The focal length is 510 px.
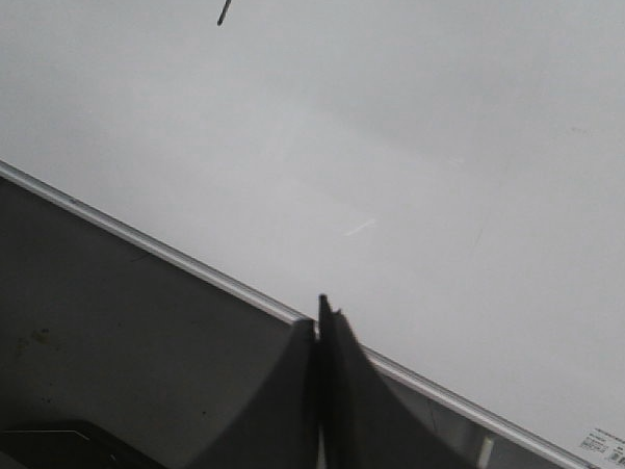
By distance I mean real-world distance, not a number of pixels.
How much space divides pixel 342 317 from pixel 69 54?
1.368 ft

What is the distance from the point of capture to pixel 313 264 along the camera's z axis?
17.45 inches

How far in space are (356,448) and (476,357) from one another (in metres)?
0.386

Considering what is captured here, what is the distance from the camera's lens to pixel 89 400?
1088 mm

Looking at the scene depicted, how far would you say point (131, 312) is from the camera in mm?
1160

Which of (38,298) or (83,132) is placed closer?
(83,132)

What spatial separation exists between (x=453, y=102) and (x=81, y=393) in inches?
40.79

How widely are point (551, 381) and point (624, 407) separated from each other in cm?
5.3

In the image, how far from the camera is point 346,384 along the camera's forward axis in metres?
0.084

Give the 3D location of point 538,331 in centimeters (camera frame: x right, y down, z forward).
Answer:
(17.1, 7.3, 39.4)

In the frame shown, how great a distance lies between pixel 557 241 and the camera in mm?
359

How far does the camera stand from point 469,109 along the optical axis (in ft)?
1.117

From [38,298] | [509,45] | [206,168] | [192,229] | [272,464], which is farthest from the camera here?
[38,298]

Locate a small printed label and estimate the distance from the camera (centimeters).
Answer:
(613,458), 42.1 centimeters

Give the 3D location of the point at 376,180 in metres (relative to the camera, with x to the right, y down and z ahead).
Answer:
(0.049, -0.041, 0.387)

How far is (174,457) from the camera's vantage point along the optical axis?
105.9cm

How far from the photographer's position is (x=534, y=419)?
1.413ft

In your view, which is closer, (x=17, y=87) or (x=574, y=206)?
(x=574, y=206)
